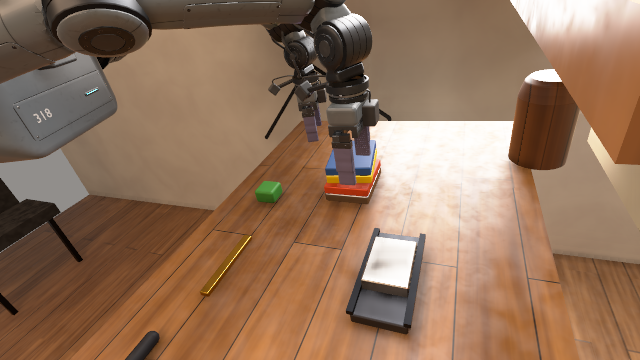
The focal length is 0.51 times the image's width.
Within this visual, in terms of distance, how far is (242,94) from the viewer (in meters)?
2.126

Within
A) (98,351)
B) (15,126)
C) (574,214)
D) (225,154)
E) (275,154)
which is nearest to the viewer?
(15,126)

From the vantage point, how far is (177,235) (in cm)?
266.7

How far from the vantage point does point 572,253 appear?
1.917 metres

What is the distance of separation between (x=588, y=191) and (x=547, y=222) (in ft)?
0.865

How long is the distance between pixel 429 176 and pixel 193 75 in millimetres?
1811

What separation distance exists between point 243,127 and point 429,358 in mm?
1986

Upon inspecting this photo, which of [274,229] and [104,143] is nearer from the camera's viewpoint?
[274,229]

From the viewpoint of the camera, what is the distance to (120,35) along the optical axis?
37.0 centimetres

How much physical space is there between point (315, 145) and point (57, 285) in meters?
2.363

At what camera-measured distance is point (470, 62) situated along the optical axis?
156.9 cm

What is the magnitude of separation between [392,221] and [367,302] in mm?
255

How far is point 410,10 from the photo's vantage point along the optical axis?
1539mm

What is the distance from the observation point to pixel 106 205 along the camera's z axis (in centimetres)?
325.2

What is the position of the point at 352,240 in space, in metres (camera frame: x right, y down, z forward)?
(0.075, 0.139, 0.769)

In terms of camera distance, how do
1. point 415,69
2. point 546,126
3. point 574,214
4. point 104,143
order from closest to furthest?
point 546,126 < point 415,69 < point 574,214 < point 104,143

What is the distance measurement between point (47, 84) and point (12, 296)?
8.580 ft

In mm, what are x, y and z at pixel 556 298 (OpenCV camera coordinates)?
(405, 203, 572)

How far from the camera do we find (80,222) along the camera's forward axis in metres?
3.060

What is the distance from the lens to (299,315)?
2.038ft

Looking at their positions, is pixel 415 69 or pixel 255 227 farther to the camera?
pixel 415 69

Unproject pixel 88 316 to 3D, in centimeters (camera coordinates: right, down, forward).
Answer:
(-145.3, 85.7, 209.7)

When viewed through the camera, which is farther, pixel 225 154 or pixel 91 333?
pixel 225 154
